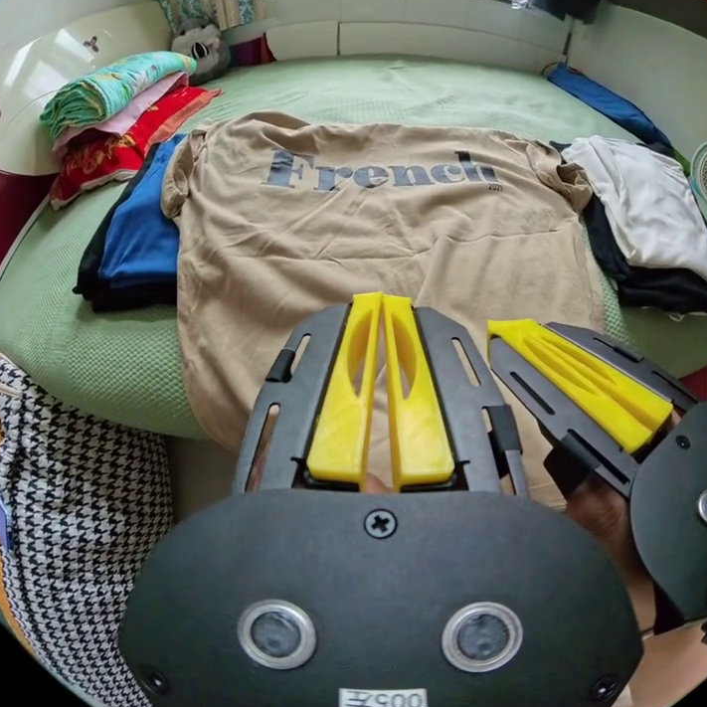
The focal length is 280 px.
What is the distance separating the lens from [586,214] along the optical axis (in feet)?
0.950

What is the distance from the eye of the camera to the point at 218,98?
0.670 m

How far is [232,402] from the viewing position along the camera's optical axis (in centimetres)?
27.4

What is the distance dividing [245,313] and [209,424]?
0.422 feet

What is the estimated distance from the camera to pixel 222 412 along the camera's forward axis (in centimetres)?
27.9

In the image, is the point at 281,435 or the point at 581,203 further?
the point at 581,203

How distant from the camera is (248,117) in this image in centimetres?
34.1

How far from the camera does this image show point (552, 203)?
0.312 m

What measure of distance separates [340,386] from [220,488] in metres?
0.712

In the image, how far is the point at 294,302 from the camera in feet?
0.946

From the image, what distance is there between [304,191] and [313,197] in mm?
18

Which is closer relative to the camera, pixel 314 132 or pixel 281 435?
pixel 281 435

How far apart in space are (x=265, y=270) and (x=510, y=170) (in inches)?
16.48

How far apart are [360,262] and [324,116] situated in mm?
451

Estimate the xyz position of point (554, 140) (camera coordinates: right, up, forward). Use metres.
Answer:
(0.461, 0.480, 0.407)

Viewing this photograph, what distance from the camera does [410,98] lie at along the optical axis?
1.715ft

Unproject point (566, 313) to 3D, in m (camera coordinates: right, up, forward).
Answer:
(0.233, 0.037, 0.247)

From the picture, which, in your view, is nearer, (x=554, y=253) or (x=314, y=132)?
(x=554, y=253)

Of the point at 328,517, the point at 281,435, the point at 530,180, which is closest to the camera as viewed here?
the point at 328,517

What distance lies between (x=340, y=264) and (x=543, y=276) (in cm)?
24.2

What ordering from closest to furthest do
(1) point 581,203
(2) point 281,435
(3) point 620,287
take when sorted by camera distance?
1. (2) point 281,435
2. (3) point 620,287
3. (1) point 581,203

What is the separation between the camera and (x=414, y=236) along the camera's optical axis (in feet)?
1.030

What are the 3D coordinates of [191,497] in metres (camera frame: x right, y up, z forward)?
(-0.420, -0.380, 0.612)
